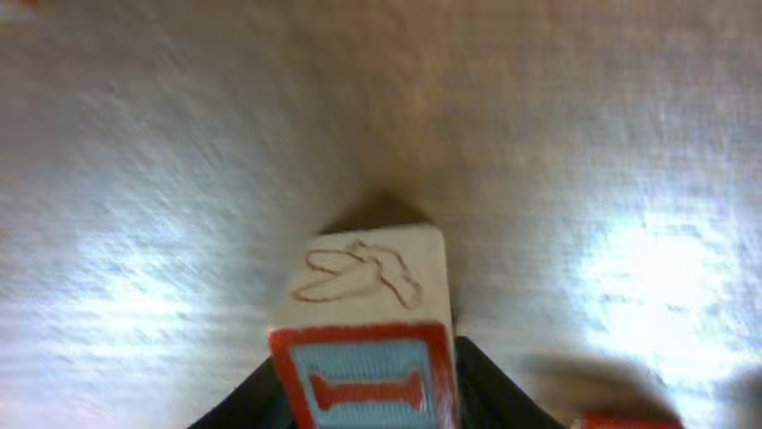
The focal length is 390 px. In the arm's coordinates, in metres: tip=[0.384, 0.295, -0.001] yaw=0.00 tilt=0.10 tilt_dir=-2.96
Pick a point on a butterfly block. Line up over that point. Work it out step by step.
Butterfly block: at (361, 329)
Spot straight below the gripper: (379, 333)
Offset right in the image ≈ 0.000 m
Offset up in the image ≈ 0.029 m
Image right, in the arm's axes = (cos(yaw), sin(yaw)) = (cos(0.00), sin(0.00)) = (1.000, 0.000)
Image up, in the arm's axes = (-sin(yaw), cos(yaw)) = (0.000, 1.000)
Move = offset right × image right + offset up × image up = 0.000 × (1.000, 0.000) + 0.029 × (0.000, 1.000) = (0.000, 0.029) m
Target = tip + move = (0.384, 0.295) + (0.000, 0.029) = (0.384, 0.324) m
Distance to move = √(0.000² + 0.029²) = 0.029 m
Lined up before moving (within 0.02 m)? 0.029 ≥ 0.02, so no
